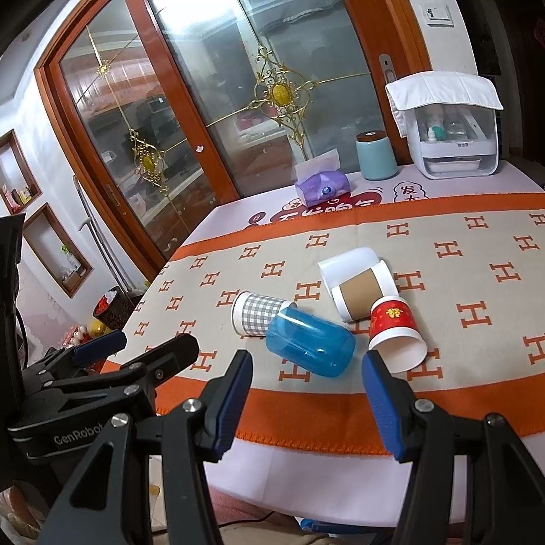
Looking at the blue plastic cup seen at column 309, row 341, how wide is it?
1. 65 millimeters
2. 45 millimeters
1
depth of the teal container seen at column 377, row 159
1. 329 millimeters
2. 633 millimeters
2
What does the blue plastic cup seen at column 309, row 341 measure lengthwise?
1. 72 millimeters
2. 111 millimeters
2
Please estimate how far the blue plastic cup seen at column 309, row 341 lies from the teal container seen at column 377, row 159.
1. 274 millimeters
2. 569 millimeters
2
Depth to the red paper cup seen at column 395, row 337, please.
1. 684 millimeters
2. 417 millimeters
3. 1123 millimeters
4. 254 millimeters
4
